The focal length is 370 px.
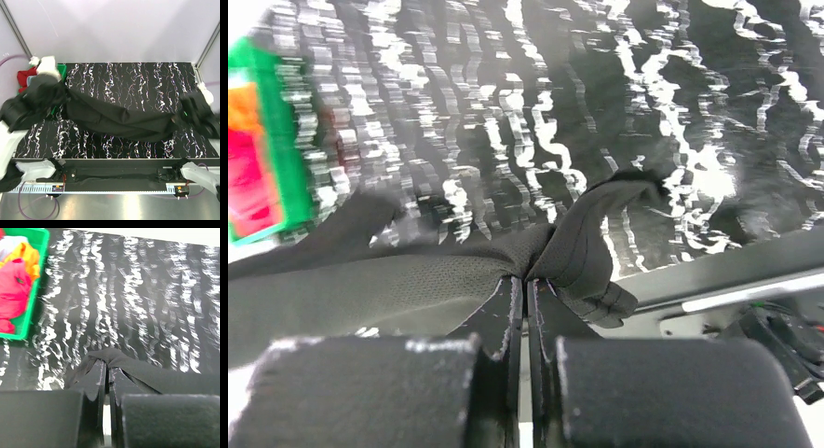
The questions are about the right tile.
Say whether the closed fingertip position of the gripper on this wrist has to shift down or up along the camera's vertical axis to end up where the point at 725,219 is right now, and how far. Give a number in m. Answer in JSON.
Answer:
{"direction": "up", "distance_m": 0.028}

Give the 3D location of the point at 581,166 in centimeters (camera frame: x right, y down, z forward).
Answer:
(6.1, -7.3, 43.4)

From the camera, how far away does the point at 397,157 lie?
580 millimetres

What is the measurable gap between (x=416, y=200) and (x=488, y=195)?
13.8cm

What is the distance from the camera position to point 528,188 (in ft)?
1.547

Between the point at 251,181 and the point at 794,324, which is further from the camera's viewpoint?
the point at 251,181

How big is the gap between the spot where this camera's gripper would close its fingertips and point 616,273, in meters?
0.299

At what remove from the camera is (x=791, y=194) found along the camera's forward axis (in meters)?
0.337

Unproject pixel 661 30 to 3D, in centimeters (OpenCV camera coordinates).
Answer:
(13.7, -20.5, 37.5)

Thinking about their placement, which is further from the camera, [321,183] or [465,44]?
[321,183]

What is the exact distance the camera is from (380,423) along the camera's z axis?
3.0 centimetres

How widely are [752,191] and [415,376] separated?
395mm

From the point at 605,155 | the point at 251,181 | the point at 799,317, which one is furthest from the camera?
the point at 251,181

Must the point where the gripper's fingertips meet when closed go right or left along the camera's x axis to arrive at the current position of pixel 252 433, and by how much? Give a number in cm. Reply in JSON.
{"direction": "left", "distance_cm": 2.1}

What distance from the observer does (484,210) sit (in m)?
0.508

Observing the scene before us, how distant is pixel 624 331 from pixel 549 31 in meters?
0.367

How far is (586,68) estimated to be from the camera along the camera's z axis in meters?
0.418

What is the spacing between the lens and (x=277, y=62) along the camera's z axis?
71.4 centimetres

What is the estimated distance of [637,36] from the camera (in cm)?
38.7

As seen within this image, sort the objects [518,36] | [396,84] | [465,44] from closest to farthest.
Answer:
[518,36] < [465,44] < [396,84]

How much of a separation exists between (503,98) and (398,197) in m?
0.242

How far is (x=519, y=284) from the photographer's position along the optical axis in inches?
4.83

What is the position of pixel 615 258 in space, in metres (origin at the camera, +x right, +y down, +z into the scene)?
(0.099, 0.035, 0.426)

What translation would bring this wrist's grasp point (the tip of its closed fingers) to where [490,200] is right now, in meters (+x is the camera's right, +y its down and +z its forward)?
(-0.053, -0.058, 0.353)

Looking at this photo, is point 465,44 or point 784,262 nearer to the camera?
point 784,262

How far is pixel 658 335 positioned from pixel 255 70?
2.758 feet

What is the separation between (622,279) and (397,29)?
49.3cm
